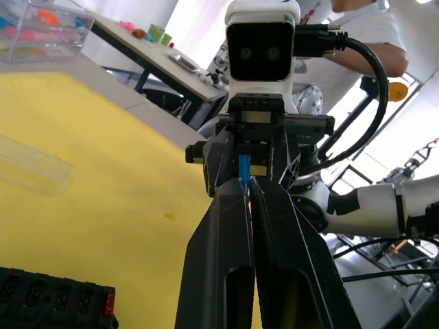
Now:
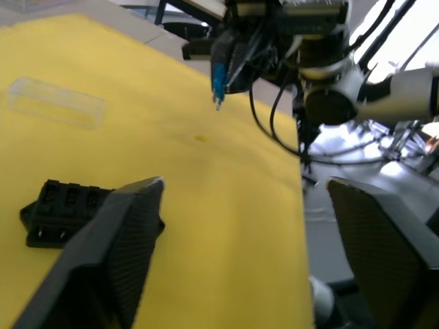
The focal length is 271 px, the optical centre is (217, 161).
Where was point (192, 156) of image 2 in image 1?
[158, 236]
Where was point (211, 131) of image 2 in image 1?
[180, 209]
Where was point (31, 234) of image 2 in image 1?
out of view
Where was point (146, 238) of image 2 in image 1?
on the gripper
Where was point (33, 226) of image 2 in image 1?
out of view
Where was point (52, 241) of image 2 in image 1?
out of view
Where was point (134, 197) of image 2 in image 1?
on the gripper
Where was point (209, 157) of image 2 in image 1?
[176, 238]
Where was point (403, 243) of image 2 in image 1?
on the gripper
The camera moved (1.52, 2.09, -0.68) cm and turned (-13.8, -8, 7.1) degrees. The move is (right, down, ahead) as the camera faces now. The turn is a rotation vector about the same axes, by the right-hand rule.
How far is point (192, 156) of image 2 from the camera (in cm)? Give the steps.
Match in image 1: (158, 236)
Lens distortion: small
Corrected for the turn = (158, 236) rotated by (13.8, 8, -7.1) degrees = (203, 172)
Shift in y = 172 - 156 = 16 px
Pixels from centre = 172 - 161 = 11 px
Depth = (focal length * move down - pixels from centre * move ahead) / shift = (271 * 2.09 - 11 * (-0.68)) / 16 = (566.39 - (-7.48)) / 16 = 573.87 / 16 = 35.9 cm
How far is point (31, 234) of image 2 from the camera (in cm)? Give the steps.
Match in image 1: out of view, so can't triangulate
Estimated depth: about 19.2 cm
